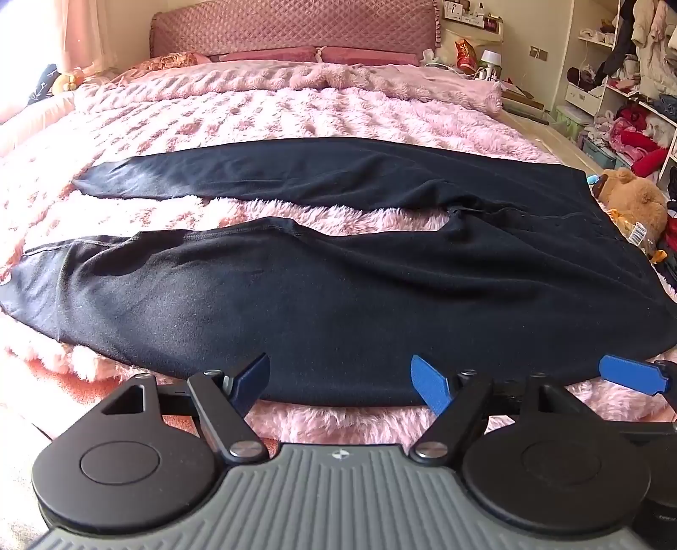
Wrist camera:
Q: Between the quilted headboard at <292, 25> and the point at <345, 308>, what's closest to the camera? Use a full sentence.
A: Comparing the quilted headboard at <292, 25> and the point at <345, 308>, the smaller distance from the camera belongs to the point at <345, 308>.
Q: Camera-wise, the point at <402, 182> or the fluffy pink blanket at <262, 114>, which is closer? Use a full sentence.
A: Checking the point at <402, 182> against the fluffy pink blanket at <262, 114>, the one with less depth is the point at <402, 182>.
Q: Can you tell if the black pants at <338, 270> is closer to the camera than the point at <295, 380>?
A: No.
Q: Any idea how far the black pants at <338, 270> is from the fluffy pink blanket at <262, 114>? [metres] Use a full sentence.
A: The distance from the black pants at <338, 270> to the fluffy pink blanket at <262, 114> is 0.526m.
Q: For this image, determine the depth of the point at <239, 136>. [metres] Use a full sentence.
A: The distance between the lens and the point at <239, 136> is 0.513m.
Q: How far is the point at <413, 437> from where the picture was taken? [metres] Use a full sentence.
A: The image puts the point at <413, 437> at a depth of 0.189m.
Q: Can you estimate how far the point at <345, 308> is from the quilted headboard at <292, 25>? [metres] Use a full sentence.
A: Between the quilted headboard at <292, 25> and the point at <345, 308>, the distance is 2.154m.
